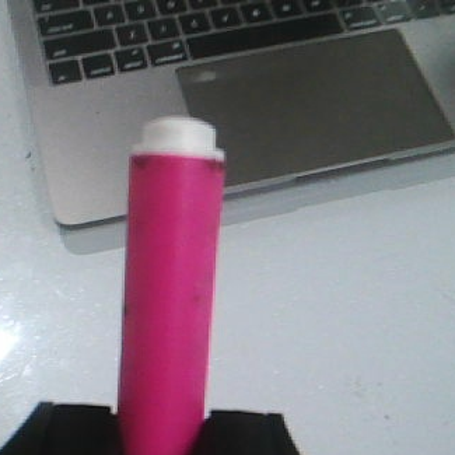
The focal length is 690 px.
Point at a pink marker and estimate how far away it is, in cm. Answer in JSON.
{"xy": [177, 171], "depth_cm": 9.7}
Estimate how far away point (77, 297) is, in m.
0.337
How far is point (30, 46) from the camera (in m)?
0.396
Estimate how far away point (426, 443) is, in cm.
30.9
